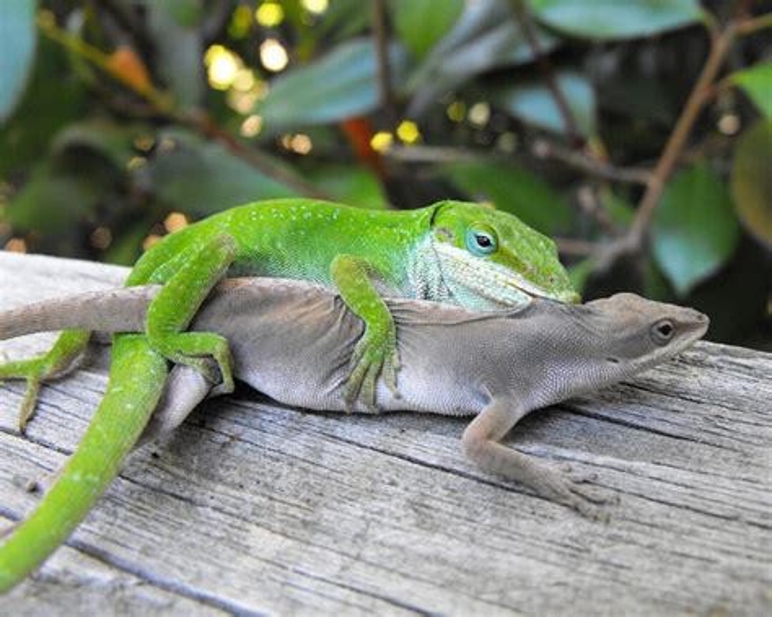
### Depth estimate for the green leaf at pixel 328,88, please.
Around 0.298 metres.

